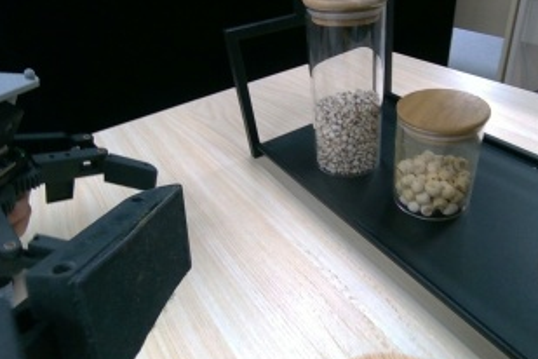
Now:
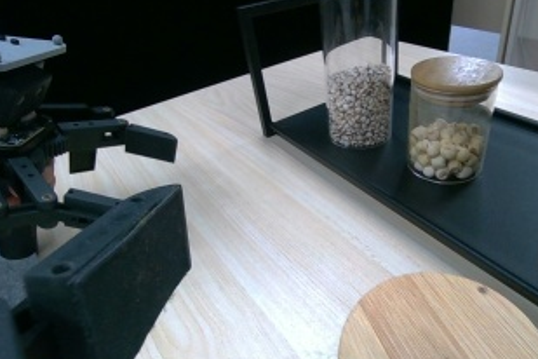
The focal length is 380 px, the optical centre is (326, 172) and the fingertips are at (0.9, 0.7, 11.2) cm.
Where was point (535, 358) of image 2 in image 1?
out of view
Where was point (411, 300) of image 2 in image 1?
out of view
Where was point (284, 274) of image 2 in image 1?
[260, 314]
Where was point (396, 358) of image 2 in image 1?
out of view
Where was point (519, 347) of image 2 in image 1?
out of view
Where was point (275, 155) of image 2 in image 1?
[262, 179]
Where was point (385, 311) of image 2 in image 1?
out of view
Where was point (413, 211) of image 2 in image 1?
[394, 252]
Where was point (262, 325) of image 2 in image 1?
out of view
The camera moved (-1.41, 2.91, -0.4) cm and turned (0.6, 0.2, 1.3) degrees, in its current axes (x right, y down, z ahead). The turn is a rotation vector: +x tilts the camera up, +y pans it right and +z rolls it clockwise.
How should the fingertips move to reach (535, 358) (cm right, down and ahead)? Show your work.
In image 1: out of view, so can't triangulate
Depth: about 9.9 cm
Right of the camera = (x - centre x) * depth / focal length = (535 - 326) * 9.9 / 380 = 5.4 cm
Down from the camera = (y - centre y) * depth / focal length = (358 - 172) * 9.9 / 380 = 4.8 cm
From the fingertips = (right, down, depth) - fingertips = (5.4, 4.8, 9.9) - (0.9, 0.7, 11.2) = (4.5, 4.1, -1.3) cm
Between the fingers? no
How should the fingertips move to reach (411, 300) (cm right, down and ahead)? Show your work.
In image 1: out of view, so can't triangulate
Depth: about 11.5 cm
Right of the camera = (x - centre x) * depth / focal length = (411 - 326) * 11.5 / 380 = 2.6 cm
Down from the camera = (y - centre y) * depth / focal length = (300 - 172) * 11.5 / 380 = 3.9 cm
From the fingertips = (right, down, depth) - fingertips = (2.6, 3.9, 11.5) - (0.9, 0.7, 11.2) = (1.7, 3.2, 0.3) cm
Between the fingers? no
